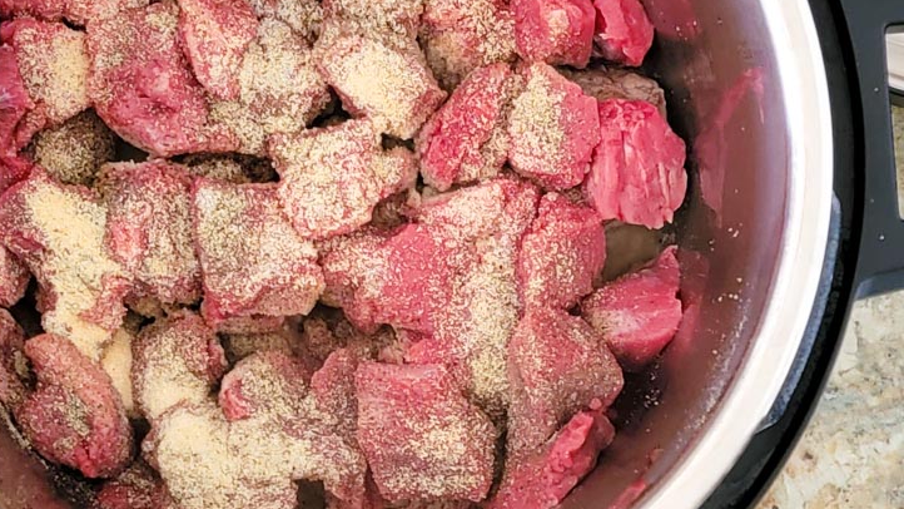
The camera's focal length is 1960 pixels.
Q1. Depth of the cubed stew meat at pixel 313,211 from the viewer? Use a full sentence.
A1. The cubed stew meat at pixel 313,211 is at a depth of 0.529 m.

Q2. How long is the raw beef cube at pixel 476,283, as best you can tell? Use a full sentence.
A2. The longest side of the raw beef cube at pixel 476,283 is approximately 0.059 m.

